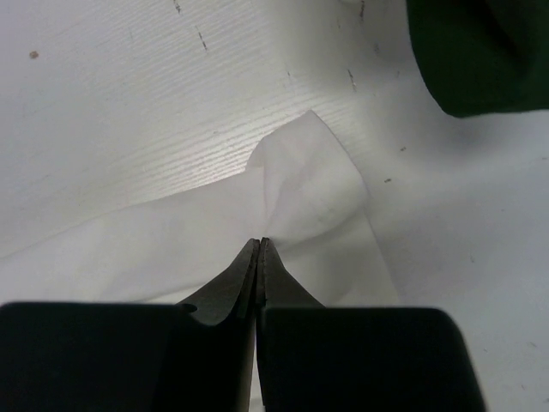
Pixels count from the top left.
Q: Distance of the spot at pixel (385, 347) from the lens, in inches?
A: 1.2 in
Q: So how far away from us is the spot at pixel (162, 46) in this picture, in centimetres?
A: 22.9 cm
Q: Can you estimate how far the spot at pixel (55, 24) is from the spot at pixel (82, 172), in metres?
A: 0.107 m
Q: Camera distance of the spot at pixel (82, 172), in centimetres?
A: 24.0 cm
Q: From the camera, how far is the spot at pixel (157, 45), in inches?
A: 9.0 in
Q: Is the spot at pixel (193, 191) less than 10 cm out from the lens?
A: no
